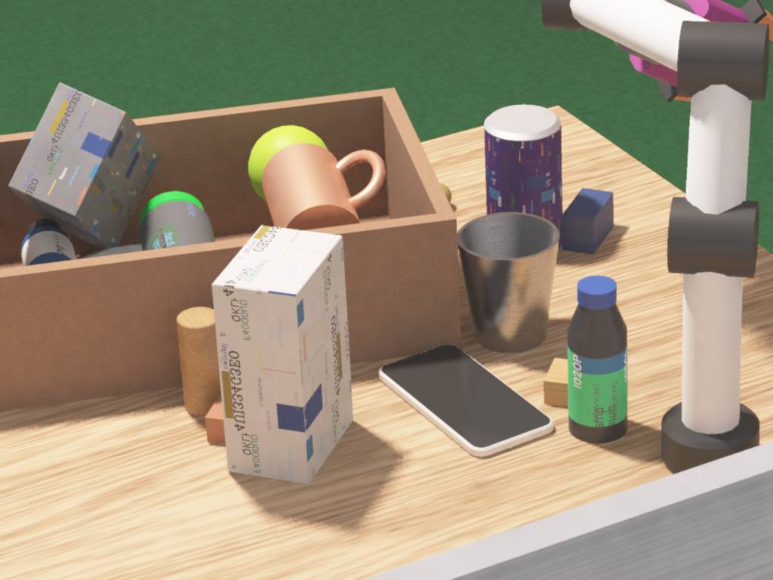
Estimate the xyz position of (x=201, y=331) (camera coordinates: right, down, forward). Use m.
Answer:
(-0.143, 0.033, 2.096)

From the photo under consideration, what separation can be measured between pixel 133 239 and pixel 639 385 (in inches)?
19.70

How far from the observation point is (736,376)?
1998 millimetres

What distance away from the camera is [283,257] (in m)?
2.012

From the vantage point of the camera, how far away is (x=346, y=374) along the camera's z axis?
6.850ft

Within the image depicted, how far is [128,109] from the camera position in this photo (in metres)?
4.105

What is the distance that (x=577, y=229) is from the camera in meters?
2.335

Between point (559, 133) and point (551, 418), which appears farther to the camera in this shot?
point (559, 133)

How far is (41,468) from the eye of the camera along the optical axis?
2.076m

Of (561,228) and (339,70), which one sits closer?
(561,228)

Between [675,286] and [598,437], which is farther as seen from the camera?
[675,286]

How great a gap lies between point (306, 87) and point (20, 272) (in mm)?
2071

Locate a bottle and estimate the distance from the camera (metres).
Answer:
(597, 363), 2.038 metres

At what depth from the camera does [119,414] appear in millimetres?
2141

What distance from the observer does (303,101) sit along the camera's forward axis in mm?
2358

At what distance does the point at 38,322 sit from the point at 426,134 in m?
1.906

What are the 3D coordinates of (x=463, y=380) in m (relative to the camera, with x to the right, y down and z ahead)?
(0.061, 0.072, 2.148)

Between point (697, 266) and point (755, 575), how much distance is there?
69.5 cm

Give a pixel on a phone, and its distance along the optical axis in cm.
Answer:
(466,400), 212.1 cm
